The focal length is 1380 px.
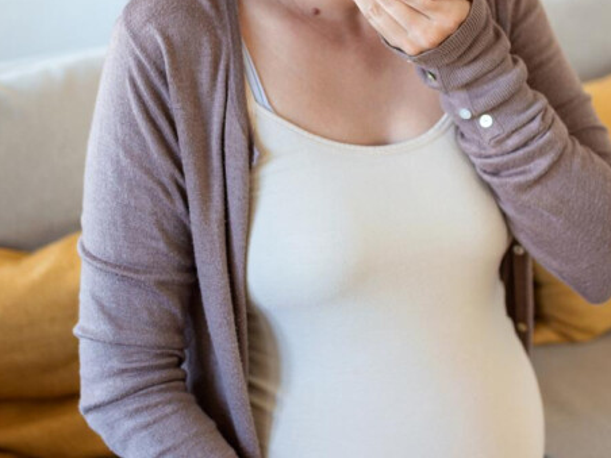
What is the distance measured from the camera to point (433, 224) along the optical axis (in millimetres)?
1145

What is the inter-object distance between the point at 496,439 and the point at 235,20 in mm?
419

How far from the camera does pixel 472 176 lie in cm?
118

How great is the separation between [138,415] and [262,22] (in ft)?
1.13

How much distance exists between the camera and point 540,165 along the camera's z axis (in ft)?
3.73

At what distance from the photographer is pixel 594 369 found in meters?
1.77

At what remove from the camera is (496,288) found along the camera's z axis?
4.08 ft

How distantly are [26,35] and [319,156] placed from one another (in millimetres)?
1143

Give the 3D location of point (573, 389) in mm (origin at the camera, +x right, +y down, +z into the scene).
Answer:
(336, 201, 1727)

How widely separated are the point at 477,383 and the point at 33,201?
66cm

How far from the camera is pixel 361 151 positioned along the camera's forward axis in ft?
3.77

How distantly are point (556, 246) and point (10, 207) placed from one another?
0.70 meters

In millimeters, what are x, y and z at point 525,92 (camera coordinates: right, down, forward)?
(182, -113, 1135)

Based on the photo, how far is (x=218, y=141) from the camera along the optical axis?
1.13 meters

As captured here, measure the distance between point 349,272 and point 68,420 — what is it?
568 millimetres

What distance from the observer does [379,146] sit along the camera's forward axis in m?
1.16

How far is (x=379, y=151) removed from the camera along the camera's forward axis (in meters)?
1.15

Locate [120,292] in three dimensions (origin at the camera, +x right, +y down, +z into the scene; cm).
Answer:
(-15, 5, 113)
